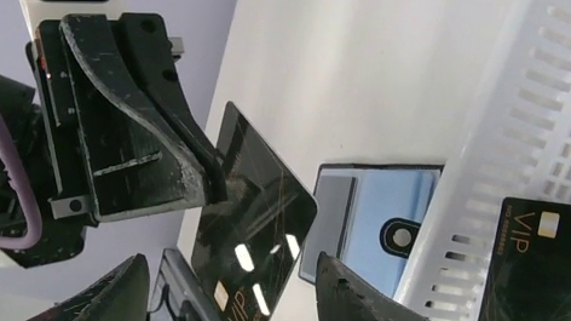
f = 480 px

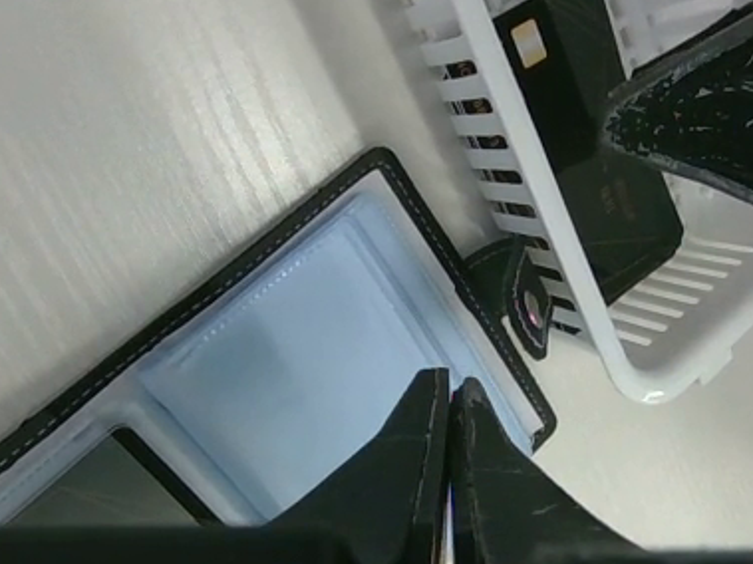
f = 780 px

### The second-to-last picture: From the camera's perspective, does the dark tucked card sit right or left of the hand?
right

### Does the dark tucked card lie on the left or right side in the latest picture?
right

